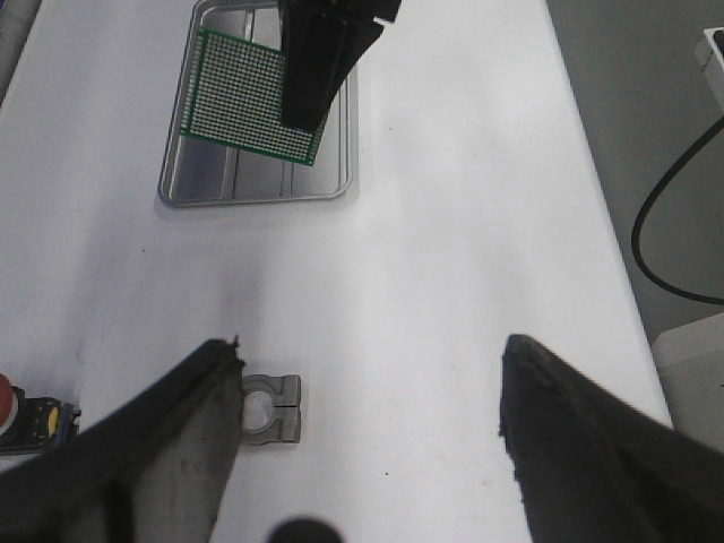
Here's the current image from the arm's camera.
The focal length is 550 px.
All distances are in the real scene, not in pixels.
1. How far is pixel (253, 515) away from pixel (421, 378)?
About 12.3 cm apart.
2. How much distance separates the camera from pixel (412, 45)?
Looks like 48.7 cm.
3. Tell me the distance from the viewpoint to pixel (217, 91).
It's about 31.1 cm away.
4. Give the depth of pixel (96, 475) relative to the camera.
The depth is 6.7 cm.
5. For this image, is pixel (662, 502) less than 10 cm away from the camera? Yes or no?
Yes.
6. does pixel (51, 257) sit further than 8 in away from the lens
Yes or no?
Yes.
